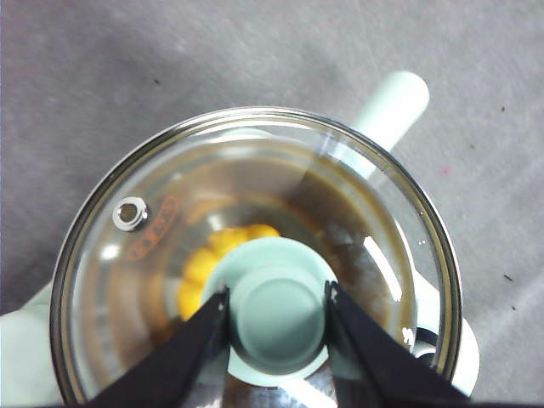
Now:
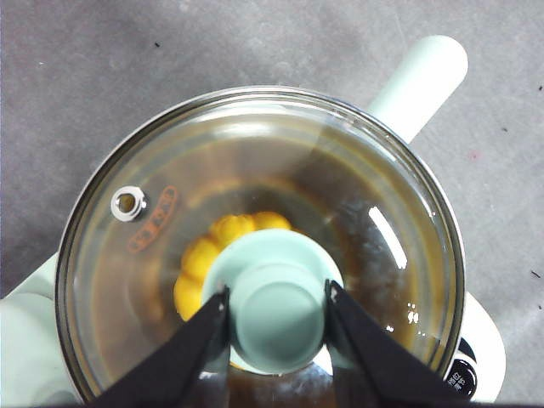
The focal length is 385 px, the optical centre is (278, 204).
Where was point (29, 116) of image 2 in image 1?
[41, 148]
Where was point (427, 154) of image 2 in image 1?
hidden
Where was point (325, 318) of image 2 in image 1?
on the gripper
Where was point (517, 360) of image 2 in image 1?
[496, 359]
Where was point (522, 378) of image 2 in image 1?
[502, 376]
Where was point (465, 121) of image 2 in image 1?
[435, 141]
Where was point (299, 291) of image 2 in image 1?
moved
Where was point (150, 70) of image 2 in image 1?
[150, 104]
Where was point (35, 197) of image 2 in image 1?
[47, 220]
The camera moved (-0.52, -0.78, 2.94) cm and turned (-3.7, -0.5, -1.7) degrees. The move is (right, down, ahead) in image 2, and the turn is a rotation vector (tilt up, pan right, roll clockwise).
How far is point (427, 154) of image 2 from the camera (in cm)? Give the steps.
Same point in image 1: hidden, so can't triangulate
Depth by eye ≈ 31.8 cm
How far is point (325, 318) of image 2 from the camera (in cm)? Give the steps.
Same point in image 1: it moves with the camera, so can't triangulate
Depth by eye ≈ 10.6 cm
